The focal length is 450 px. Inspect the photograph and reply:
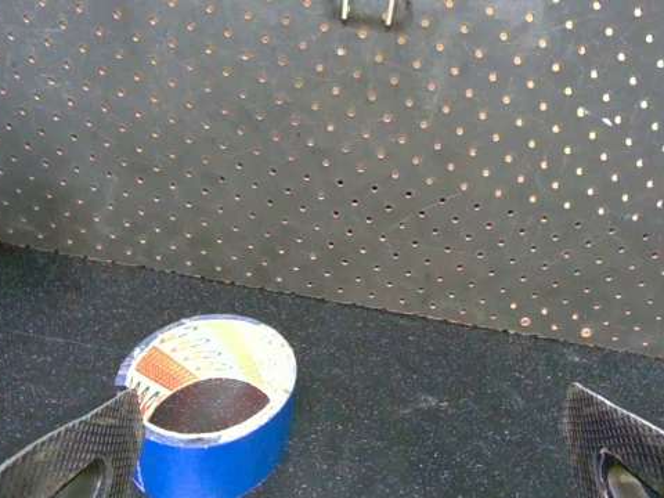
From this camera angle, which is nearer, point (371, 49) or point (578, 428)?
point (578, 428)

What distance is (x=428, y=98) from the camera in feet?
0.99

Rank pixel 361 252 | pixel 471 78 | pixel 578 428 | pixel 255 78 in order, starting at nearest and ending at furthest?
pixel 578 428 → pixel 471 78 → pixel 255 78 → pixel 361 252

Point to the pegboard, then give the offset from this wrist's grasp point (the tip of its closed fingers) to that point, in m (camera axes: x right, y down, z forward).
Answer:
[468, 165], offset (0.091, -0.090, 0.217)

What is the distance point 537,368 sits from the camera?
1.108 ft

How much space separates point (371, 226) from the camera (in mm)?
348

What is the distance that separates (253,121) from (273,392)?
0.19m

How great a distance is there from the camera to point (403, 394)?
30.4 centimetres

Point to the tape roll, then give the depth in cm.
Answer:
(212,394), 28.6 cm

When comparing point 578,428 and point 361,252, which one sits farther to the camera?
point 361,252

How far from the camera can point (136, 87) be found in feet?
1.08

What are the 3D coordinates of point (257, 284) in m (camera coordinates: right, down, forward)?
(-0.062, 0.030, 0.388)

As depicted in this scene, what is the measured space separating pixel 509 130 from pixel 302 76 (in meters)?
0.14

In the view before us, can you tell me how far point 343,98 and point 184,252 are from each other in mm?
184

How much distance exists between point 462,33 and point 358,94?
0.247 ft

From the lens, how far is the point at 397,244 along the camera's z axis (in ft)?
1.15

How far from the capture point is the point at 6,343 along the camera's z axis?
0.30 m

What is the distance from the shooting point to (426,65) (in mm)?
292

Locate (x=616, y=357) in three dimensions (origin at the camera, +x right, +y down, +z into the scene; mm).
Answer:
(232, 89, 356)
